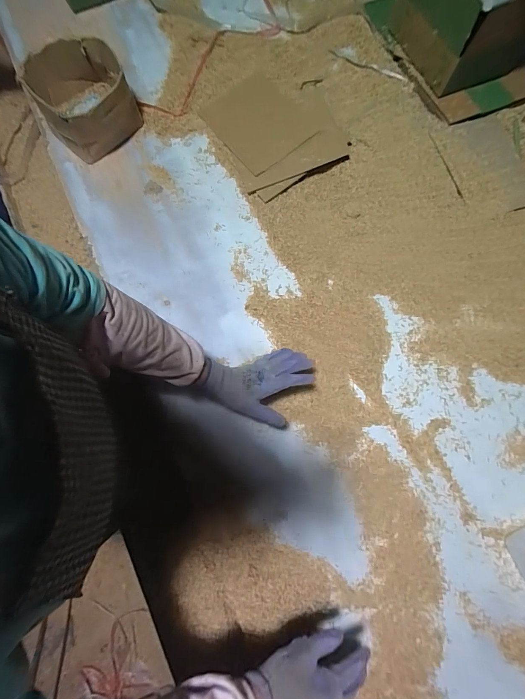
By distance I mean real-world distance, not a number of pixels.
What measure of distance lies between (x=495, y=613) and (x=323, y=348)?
52.4 cm

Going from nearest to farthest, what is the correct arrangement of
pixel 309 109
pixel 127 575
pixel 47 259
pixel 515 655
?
pixel 47 259, pixel 515 655, pixel 309 109, pixel 127 575

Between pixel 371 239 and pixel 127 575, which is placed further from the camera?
pixel 127 575

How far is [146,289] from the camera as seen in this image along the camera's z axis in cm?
67.8

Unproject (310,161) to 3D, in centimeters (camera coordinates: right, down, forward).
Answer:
(10.2, -40.3, 72.0)

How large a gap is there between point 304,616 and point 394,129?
3.140 feet

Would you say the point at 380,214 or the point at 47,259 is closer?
the point at 47,259

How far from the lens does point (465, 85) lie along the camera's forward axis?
763 millimetres

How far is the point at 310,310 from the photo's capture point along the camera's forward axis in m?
0.67

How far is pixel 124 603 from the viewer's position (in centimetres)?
119.7

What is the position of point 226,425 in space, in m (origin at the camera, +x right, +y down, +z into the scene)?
(-0.067, 0.143, 0.633)

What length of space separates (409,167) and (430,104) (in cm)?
19.1

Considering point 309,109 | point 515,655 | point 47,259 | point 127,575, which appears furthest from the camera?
point 127,575

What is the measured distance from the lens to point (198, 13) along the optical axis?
812 mm

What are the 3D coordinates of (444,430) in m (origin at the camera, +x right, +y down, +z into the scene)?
(0.341, 0.152, 0.642)

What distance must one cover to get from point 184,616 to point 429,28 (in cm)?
122.0

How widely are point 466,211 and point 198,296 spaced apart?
592mm

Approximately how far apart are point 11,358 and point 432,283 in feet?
2.35

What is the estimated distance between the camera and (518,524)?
1.995 feet

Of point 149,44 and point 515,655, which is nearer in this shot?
point 515,655

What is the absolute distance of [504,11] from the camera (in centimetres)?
60.8

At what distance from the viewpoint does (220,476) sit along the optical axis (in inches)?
24.62

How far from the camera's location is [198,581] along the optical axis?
59.6cm
